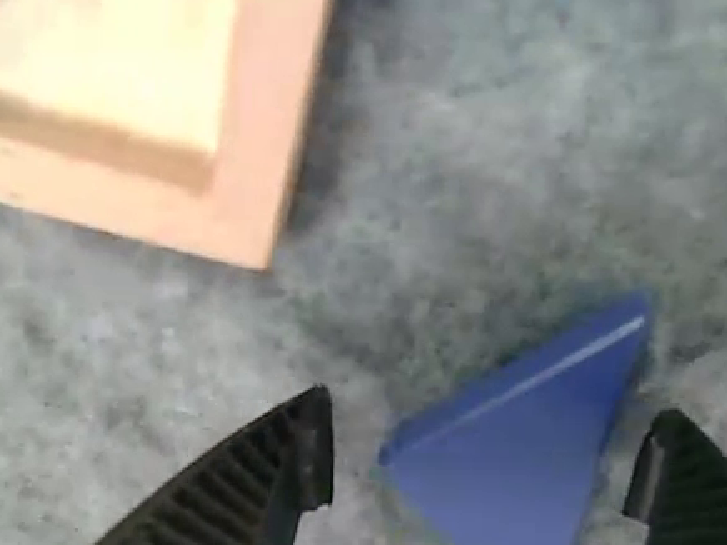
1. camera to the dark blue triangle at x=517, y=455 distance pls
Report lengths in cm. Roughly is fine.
13cm
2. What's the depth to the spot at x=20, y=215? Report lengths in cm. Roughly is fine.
12cm
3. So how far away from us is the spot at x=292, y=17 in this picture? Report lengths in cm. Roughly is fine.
10cm
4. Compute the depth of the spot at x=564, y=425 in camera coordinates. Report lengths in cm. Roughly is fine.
12cm
